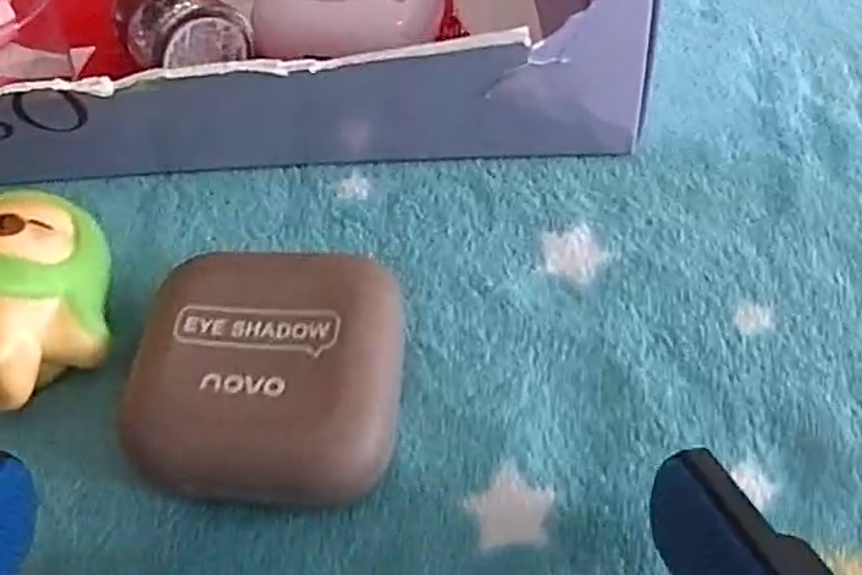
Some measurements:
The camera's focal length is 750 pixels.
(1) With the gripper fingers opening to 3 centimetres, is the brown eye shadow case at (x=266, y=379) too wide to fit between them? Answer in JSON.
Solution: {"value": true}
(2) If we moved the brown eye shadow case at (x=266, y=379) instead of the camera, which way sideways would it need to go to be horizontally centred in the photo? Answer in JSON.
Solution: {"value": "right"}
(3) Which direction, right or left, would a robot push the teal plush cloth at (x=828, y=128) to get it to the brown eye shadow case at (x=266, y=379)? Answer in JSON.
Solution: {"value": "left"}
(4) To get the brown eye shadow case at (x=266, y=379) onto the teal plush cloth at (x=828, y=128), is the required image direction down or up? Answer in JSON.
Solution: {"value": "up"}
